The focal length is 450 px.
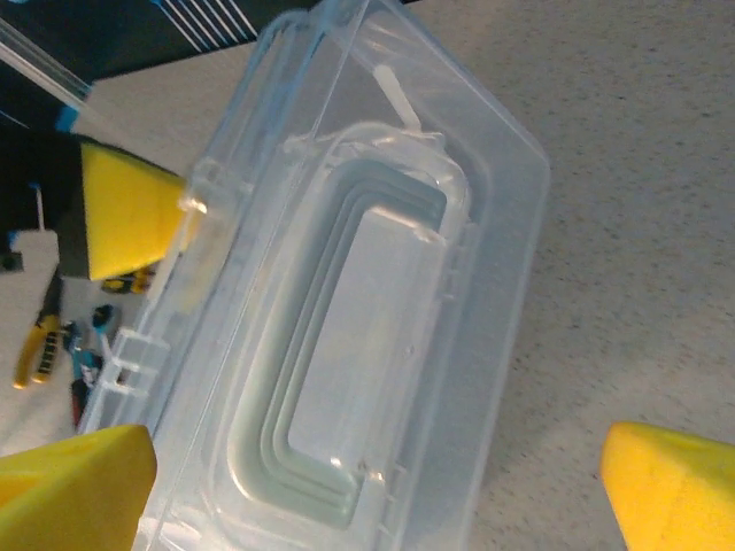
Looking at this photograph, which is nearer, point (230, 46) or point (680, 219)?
point (680, 219)

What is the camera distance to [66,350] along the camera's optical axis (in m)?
0.507

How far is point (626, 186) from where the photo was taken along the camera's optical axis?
1.031ft

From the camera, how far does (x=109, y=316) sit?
1.607 ft

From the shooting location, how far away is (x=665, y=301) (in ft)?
0.911

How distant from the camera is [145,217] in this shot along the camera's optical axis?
18.4 cm

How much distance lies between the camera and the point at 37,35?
709 mm

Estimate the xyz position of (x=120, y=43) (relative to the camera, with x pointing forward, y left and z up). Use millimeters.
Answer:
(678, 380, 362)

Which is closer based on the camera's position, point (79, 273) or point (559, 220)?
point (79, 273)

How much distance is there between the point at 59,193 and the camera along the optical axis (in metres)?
0.190

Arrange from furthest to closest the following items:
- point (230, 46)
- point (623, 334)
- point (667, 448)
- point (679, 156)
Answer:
point (230, 46)
point (679, 156)
point (623, 334)
point (667, 448)

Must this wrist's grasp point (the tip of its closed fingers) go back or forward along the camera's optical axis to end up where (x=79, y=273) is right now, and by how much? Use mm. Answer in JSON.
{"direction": "forward", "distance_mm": 101}

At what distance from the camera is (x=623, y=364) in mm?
275

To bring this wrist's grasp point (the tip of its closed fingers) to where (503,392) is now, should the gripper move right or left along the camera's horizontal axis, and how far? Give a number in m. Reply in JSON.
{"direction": "right", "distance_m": 0.088}

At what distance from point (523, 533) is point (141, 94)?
2.436 ft

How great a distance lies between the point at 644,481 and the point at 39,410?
0.611 meters

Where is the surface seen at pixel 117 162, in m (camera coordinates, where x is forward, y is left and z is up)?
(0.182, 0.103, 0.048)

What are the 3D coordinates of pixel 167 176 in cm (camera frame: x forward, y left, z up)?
(18.9, 8.5, 4.4)

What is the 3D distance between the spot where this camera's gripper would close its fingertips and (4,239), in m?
0.183

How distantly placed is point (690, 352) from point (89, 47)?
877mm

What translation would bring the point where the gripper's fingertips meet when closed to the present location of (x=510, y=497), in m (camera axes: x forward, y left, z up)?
(0.182, -0.086, -0.100)

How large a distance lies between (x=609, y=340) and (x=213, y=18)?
1.998ft

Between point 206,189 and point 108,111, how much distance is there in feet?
2.237

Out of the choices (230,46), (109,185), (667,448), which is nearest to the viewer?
(667,448)

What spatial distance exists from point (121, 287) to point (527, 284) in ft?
1.429

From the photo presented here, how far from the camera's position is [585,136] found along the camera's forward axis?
1.121 ft

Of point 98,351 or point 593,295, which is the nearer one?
point 593,295
